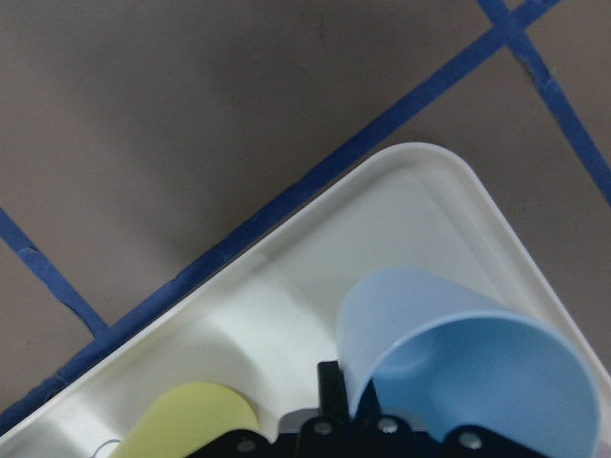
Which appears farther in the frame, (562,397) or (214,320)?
(214,320)

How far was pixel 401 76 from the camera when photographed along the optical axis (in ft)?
0.673

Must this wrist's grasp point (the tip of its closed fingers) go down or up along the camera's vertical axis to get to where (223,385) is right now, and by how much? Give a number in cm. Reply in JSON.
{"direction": "down", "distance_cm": 2.0}

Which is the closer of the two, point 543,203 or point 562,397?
point 562,397

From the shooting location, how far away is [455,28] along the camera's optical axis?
20.3cm

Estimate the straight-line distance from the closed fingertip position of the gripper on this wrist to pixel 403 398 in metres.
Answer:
0.045

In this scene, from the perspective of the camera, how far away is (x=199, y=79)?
0.200m

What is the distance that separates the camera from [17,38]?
19.3cm

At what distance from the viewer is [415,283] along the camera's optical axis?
169 millimetres

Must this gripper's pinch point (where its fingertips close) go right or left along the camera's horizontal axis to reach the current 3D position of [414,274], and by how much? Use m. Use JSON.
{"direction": "right", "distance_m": 0.033}

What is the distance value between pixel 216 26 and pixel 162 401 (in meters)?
0.174

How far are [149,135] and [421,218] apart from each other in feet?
0.436

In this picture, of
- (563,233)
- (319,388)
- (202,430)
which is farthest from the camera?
(563,233)

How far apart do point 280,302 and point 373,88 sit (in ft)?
0.364

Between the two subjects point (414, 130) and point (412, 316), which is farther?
point (414, 130)

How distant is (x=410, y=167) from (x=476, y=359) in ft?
0.292

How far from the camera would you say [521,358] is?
156 mm

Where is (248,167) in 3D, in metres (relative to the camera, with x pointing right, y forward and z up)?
(-0.028, 0.208, 0.030)

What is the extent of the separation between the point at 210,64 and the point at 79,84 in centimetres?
5.9

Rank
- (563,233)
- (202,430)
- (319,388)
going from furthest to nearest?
(563,233) → (202,430) → (319,388)

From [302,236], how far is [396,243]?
0.046 m

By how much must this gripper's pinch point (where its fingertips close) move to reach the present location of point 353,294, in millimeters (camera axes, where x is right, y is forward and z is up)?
(8, 41, 29)

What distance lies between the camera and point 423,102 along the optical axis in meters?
0.208

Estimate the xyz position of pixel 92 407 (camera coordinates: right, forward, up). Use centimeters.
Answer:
(-10.7, 21.8, -8.7)

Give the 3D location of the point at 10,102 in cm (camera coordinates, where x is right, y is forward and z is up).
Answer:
(-13.3, 19.7, 5.7)

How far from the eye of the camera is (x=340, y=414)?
0.405 ft

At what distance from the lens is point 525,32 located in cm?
20.5
